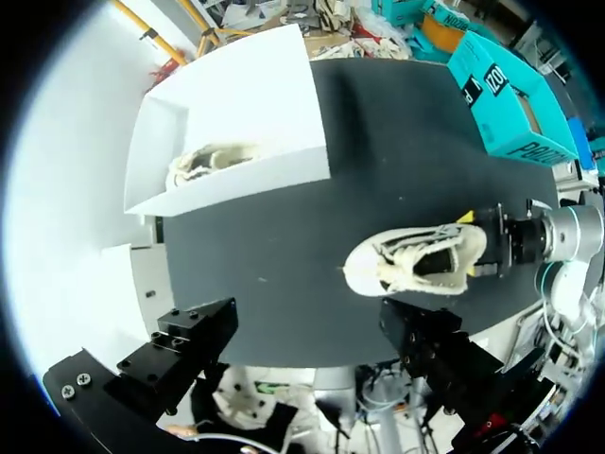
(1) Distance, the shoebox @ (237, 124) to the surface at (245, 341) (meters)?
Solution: 0.467m
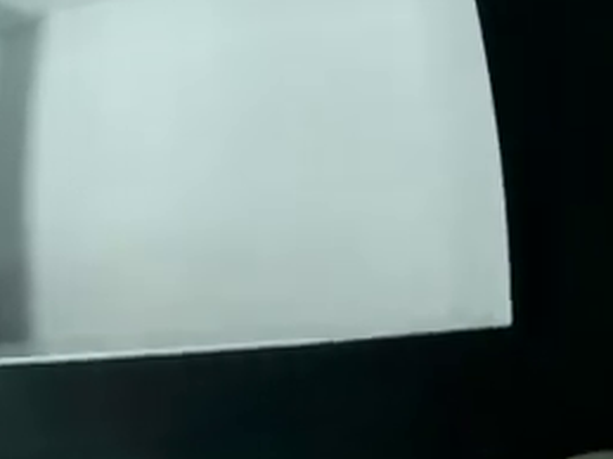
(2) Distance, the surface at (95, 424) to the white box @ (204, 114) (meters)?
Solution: 0.253m
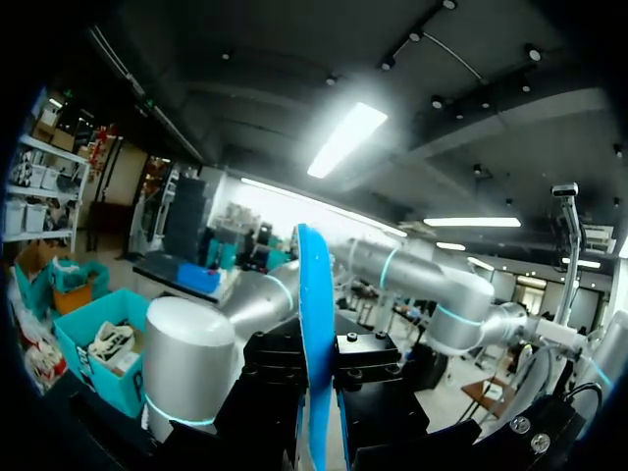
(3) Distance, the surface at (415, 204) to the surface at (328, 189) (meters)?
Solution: 2.032m
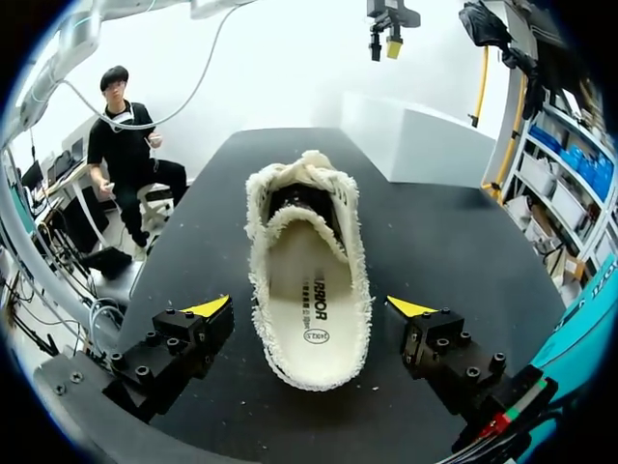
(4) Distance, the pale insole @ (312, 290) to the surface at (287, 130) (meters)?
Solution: 0.579m
